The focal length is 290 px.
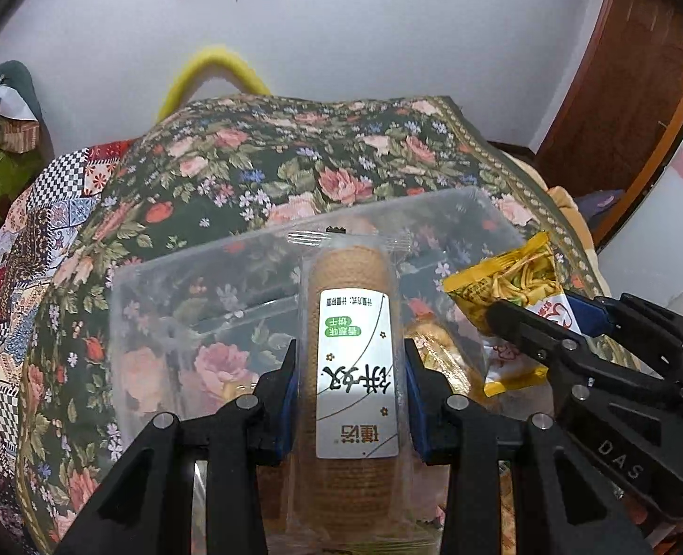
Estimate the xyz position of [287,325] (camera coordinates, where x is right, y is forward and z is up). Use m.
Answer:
(-0.038, 0.200, -0.034)

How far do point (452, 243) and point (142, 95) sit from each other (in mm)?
1334

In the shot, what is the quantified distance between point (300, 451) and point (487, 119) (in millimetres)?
1981

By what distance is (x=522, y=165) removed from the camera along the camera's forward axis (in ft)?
1.229

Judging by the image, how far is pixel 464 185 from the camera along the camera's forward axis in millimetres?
317

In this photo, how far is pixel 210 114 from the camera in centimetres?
36.8

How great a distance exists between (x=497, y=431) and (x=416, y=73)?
5.048ft

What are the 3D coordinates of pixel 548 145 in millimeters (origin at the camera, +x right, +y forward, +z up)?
(1493, 1533, 958)

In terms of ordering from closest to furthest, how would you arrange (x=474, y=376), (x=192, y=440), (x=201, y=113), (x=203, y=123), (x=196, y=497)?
1. (x=192, y=440)
2. (x=196, y=497)
3. (x=474, y=376)
4. (x=203, y=123)
5. (x=201, y=113)

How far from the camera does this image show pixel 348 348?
9.3 centimetres

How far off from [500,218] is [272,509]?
0.220 metres

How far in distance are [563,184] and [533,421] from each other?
2.192 meters

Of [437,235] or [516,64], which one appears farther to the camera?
[516,64]

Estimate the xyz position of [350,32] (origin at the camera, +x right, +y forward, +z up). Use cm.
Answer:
(2.5, 90.0, 104.4)

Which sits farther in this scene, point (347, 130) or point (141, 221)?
point (347, 130)

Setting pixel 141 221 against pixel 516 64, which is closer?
pixel 141 221

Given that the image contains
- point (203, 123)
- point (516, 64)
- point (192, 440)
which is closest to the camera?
point (192, 440)

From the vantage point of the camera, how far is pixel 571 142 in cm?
132.5

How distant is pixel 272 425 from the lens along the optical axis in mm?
74

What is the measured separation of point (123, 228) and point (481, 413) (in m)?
0.297

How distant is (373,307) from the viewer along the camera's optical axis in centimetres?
10.2

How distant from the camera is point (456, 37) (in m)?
0.970

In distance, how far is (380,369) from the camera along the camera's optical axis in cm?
9.1
